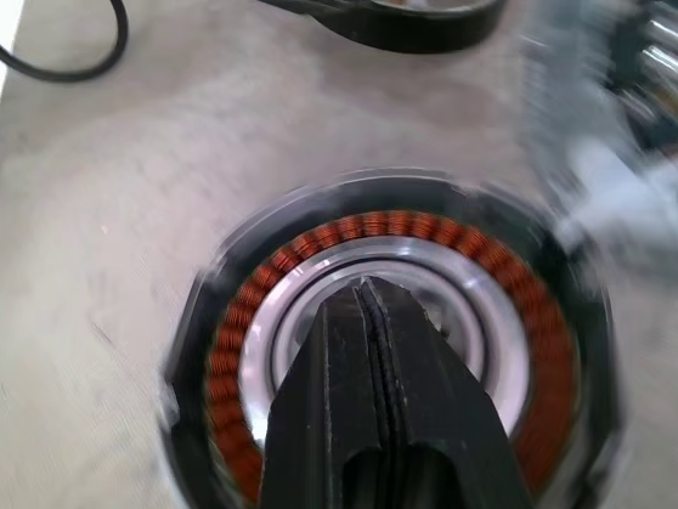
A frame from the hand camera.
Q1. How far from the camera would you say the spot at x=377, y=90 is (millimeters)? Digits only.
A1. 192

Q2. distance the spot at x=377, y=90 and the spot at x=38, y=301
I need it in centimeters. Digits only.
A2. 15.1

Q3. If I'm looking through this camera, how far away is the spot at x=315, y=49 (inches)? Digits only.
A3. 8.4

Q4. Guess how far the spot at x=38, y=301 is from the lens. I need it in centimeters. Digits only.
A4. 17.0

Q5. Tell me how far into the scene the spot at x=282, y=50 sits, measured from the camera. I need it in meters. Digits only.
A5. 0.219

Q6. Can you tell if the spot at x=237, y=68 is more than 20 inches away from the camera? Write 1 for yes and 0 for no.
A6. 0

